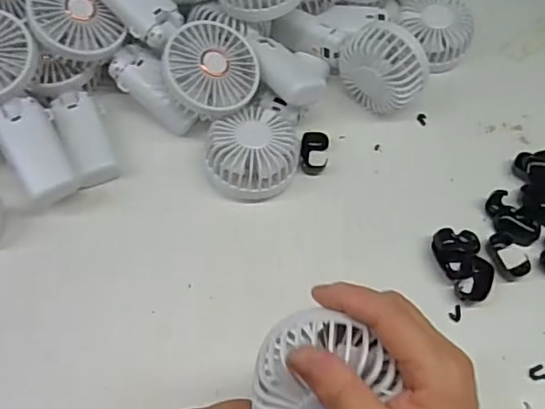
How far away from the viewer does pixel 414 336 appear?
257 millimetres

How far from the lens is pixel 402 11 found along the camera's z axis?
1.985 ft

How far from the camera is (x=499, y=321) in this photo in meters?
0.458

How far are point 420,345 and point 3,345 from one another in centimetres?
33.2

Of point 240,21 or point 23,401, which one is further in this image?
point 240,21

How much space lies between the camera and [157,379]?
1.386 feet

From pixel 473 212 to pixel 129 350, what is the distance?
13.32 inches

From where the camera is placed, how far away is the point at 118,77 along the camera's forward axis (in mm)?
503

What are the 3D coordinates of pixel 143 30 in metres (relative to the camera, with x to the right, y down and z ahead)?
(-0.119, -0.159, 0.488)

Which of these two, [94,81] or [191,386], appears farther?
[94,81]

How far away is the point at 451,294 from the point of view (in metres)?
0.465

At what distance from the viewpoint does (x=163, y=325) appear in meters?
0.440

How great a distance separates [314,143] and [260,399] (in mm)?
295

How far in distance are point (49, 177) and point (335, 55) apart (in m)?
0.307

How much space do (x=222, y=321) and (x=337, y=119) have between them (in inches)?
9.69

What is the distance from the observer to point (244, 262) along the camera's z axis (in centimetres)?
47.8

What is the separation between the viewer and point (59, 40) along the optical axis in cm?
47.8

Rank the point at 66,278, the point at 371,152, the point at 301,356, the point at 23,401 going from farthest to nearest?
the point at 371,152
the point at 66,278
the point at 23,401
the point at 301,356

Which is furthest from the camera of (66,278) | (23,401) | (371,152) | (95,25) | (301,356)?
(371,152)

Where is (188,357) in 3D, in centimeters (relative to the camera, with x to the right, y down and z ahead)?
(-6.8, 12.5, 43.5)

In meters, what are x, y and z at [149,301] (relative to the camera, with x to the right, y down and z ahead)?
(-0.103, 0.081, 0.447)

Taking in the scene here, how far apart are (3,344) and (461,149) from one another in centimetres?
46.3

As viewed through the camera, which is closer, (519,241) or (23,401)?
(23,401)
